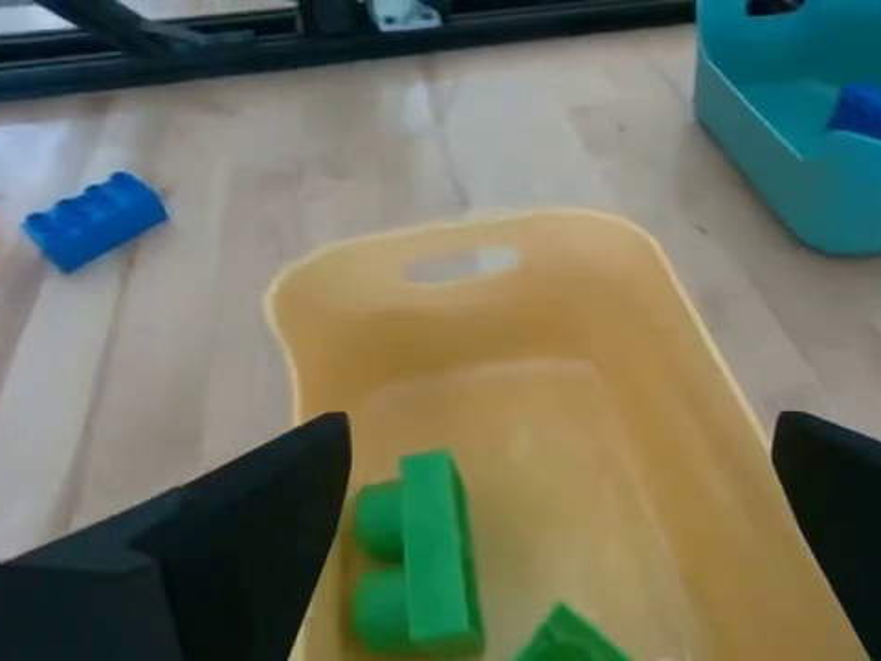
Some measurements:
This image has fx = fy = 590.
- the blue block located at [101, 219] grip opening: 3.5cm
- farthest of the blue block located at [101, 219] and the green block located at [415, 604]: the blue block
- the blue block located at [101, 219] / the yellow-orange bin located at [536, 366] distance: 24.9cm
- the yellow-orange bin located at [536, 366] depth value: 26.3cm
